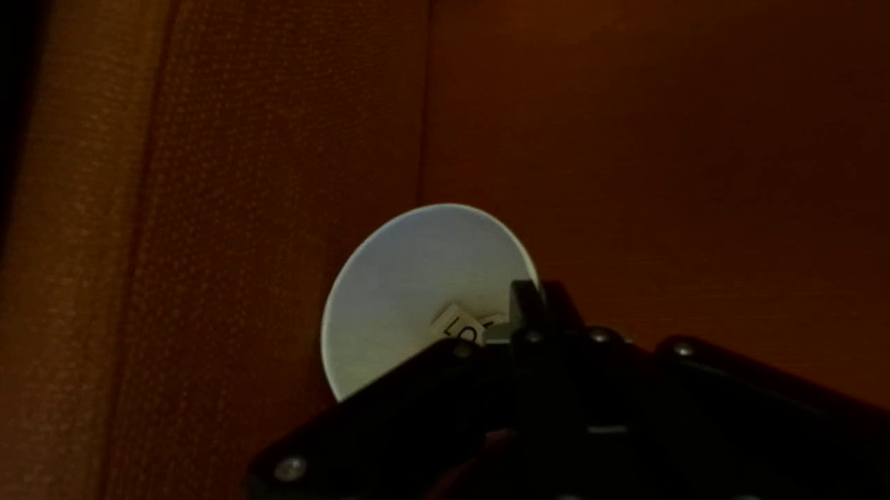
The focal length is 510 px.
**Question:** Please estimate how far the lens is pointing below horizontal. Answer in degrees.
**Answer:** 68

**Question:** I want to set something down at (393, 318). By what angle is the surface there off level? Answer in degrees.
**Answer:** 53

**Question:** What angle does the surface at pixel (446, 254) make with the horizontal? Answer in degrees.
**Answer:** 53

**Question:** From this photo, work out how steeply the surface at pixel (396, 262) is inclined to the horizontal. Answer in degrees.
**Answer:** 54

